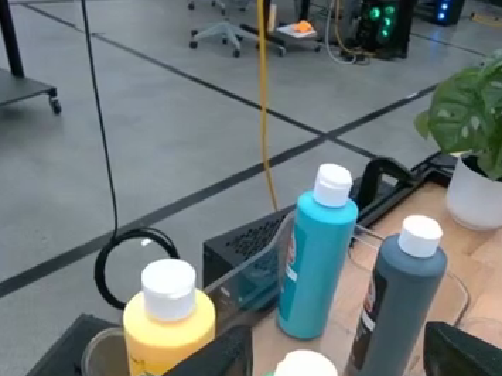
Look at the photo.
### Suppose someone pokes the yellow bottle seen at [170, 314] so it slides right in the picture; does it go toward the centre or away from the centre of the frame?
toward the centre

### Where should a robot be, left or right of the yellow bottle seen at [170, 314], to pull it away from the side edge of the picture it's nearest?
right

